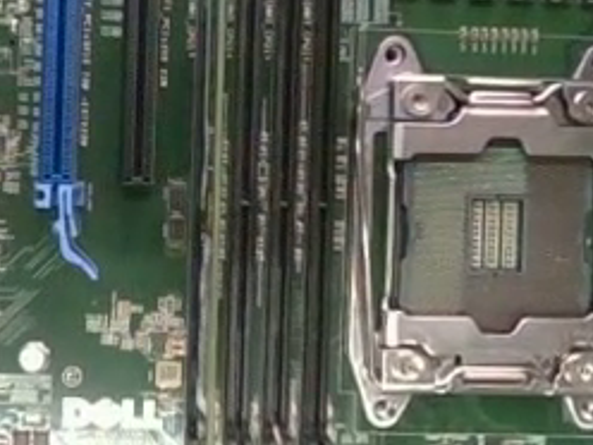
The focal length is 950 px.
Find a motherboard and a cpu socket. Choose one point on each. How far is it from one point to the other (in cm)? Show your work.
Motherboard: pixel (194, 77), depth: about 25.4 cm
Cpu socket: pixel (498, 257), depth: about 25.5 cm
Difference in the image plane: about 9.5 cm
Depth difference = 25.5 - 25.4 = 0.1 cm
Straight-line distance = sqrt(difference in the image plane^2 + depth difference^2) = sqrt(9.5^2 + 0.1^2) = 9.5 cm
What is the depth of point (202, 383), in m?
0.253
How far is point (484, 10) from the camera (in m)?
0.257
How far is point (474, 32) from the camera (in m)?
0.257
